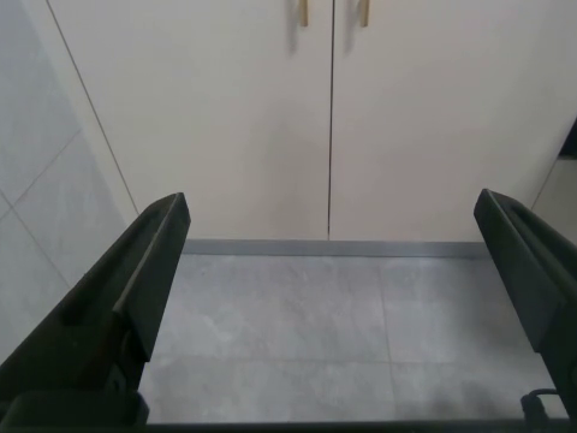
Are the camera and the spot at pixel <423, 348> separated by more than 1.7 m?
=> no
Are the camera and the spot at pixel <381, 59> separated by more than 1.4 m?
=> no
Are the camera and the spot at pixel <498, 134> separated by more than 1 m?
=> no
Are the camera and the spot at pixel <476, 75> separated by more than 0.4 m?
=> yes
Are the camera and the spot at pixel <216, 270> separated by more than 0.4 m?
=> yes
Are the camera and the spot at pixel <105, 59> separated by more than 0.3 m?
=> yes
